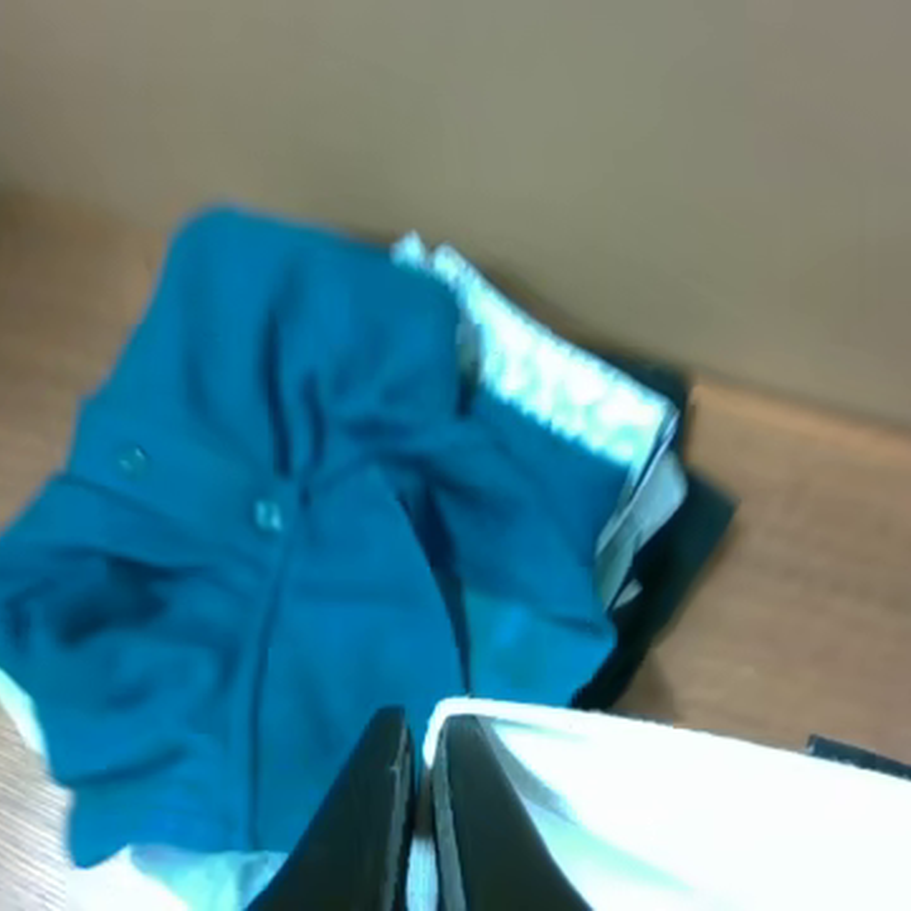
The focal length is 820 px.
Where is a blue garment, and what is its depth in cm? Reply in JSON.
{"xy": [297, 492], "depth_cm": 33.6}
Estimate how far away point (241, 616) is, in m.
0.299
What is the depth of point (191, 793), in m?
0.253
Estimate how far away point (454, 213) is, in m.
0.418
